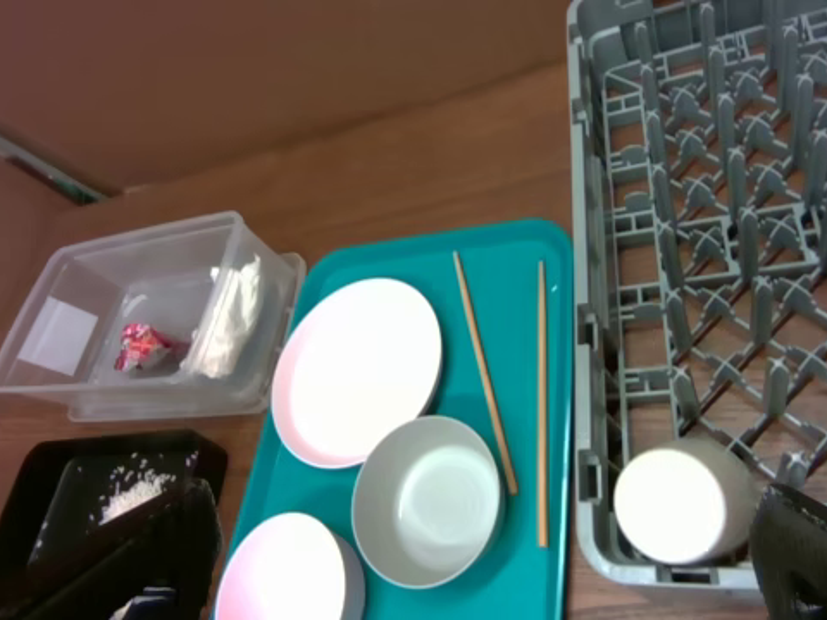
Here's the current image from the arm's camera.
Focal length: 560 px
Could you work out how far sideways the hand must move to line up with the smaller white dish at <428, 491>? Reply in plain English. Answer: Approximately 1.8 inches left.
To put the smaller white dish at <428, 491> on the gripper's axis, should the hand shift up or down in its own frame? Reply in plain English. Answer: The gripper should go down.
